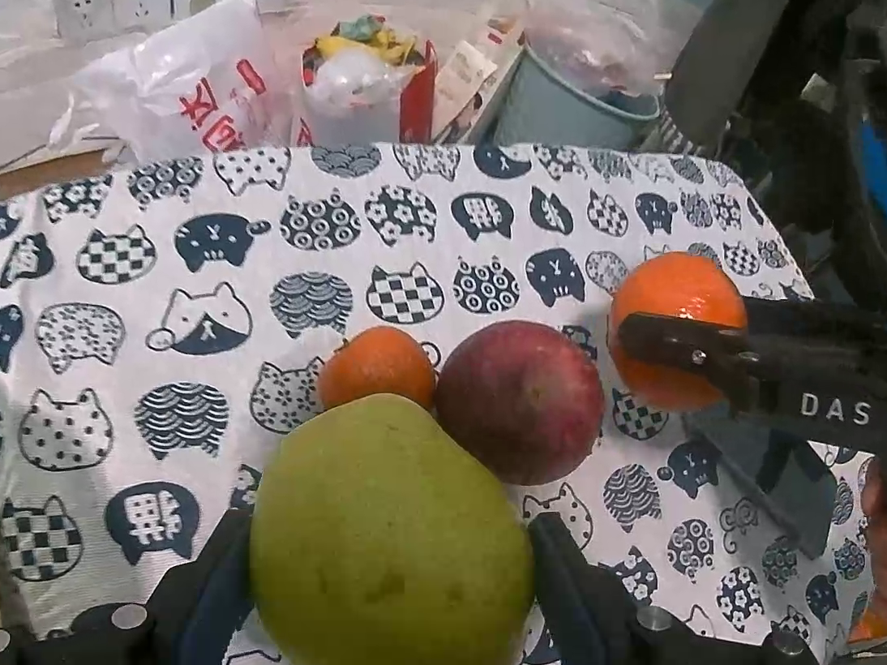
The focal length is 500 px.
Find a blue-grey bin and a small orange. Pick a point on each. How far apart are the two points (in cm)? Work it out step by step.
Blue-grey bin: pixel (580, 100), depth ≈ 56.8 cm
Small orange: pixel (376, 367), depth ≈ 19.0 cm
Offset in the image plane ≈ 47.3 cm
Depth offset = 56.8 - 19.0 = 37.8 cm
Total distance = sqrt(offset in the image plane^2 + depth offset^2) = sqrt(47.3^2 + 37.8^2) = 60.5 cm
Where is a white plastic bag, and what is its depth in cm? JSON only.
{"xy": [198, 84], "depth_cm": 49.2}
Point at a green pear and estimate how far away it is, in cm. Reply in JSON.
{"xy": [392, 563], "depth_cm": 8.2}
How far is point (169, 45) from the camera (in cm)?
47.3
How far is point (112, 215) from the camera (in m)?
0.216
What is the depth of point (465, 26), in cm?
62.4
